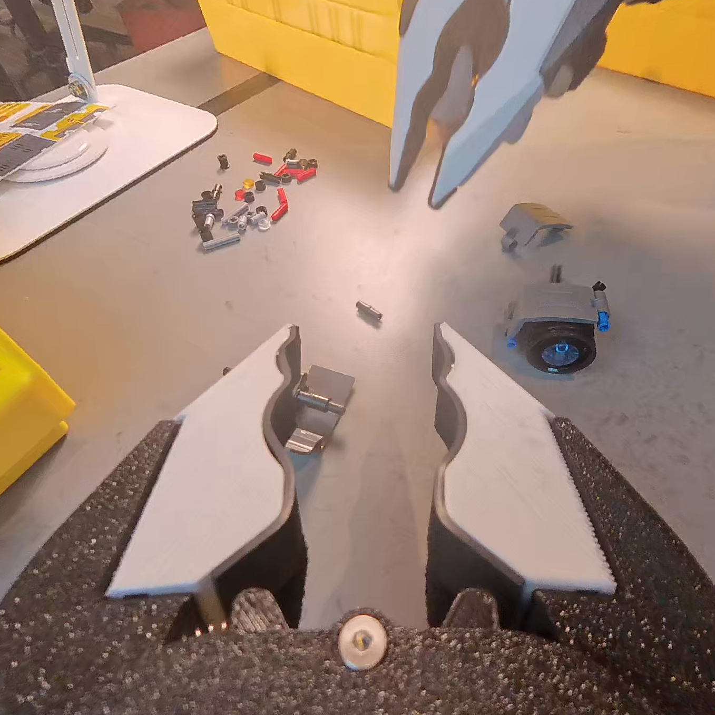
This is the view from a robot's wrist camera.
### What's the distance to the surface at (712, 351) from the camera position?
I'd say 0.210 metres.

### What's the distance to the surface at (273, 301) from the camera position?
I'd say 0.251 metres.

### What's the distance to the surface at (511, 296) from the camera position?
I'd say 0.242 metres.

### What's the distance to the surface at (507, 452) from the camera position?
I'd say 0.084 metres.

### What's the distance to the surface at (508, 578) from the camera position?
I'd say 0.062 metres.

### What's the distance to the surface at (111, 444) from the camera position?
I'd say 0.200 metres.

